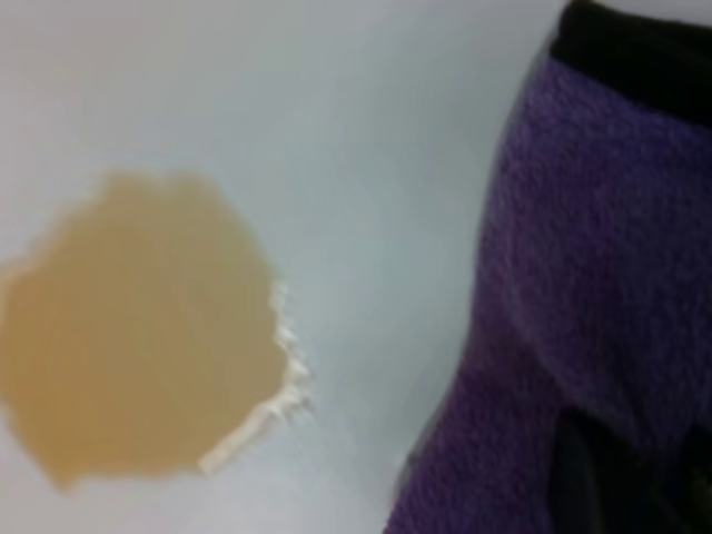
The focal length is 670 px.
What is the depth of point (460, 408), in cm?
13.3
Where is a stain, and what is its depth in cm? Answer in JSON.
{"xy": [139, 350], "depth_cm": 15.7}
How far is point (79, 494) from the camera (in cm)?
16.4
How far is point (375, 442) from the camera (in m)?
0.15
